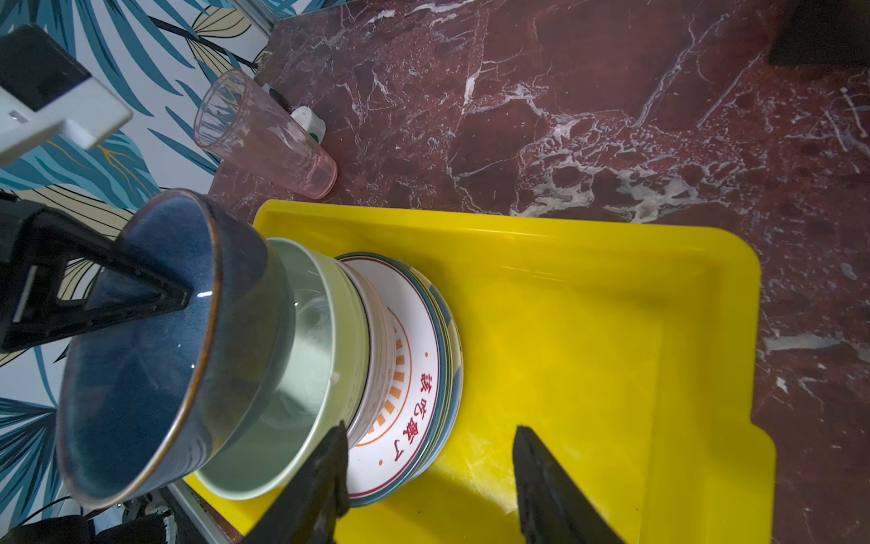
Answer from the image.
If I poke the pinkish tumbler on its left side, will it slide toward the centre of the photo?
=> Yes
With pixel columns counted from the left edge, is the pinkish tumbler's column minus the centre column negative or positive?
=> Negative
